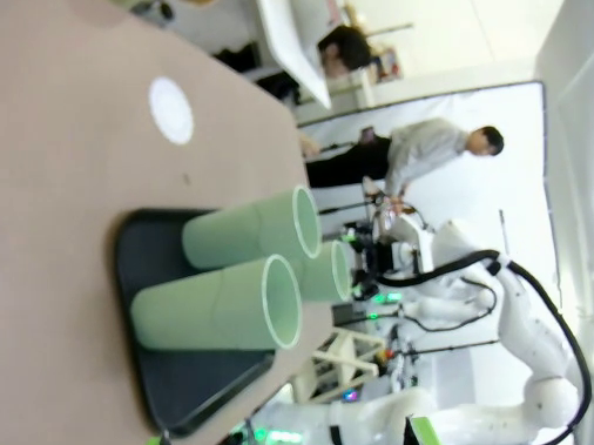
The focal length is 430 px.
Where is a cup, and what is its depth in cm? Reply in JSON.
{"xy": [242, 307], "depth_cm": 36.4}
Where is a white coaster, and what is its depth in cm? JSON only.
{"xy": [168, 102], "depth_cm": 54.8}
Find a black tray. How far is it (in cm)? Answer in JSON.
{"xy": [187, 384], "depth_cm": 50.4}
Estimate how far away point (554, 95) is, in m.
3.277
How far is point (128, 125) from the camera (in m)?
0.470
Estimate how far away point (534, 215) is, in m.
3.167
